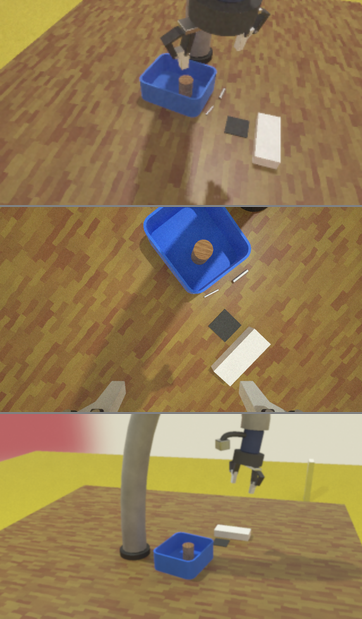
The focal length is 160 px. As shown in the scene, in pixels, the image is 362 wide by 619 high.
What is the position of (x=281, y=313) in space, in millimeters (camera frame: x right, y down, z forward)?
(200, 7, 322)

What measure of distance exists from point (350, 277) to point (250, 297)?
20.5cm

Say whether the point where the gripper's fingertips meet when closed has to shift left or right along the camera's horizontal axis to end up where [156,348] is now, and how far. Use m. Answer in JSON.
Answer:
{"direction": "left", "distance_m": 0.048}

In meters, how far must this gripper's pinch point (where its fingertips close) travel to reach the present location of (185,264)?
0.238

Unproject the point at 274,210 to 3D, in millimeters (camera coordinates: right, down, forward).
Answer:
(176, -189, 306)

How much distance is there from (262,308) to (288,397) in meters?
0.197

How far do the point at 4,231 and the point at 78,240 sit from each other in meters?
0.131

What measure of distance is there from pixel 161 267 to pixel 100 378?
250 mm

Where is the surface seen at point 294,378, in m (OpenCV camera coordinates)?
(0.236, 0.142, 0.335)

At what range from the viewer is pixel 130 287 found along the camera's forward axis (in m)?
0.307

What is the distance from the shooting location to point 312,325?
32.7 cm

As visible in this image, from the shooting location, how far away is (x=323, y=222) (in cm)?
31.1

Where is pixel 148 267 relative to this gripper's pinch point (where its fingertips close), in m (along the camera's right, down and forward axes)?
(-0.063, -0.134, 0.194)

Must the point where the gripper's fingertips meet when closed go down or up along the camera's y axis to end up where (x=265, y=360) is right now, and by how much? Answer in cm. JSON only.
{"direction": "down", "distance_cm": 5.1}

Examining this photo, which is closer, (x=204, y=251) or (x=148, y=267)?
(x=204, y=251)

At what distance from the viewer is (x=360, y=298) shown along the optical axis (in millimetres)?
326

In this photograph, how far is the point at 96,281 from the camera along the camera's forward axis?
304 millimetres

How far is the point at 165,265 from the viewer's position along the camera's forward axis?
1.005ft

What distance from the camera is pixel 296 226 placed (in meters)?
0.310

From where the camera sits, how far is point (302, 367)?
1.094 feet

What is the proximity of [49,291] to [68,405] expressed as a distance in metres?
0.227

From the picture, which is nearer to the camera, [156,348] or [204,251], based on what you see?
[204,251]

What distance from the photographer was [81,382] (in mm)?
318

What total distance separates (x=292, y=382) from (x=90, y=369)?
0.412 metres
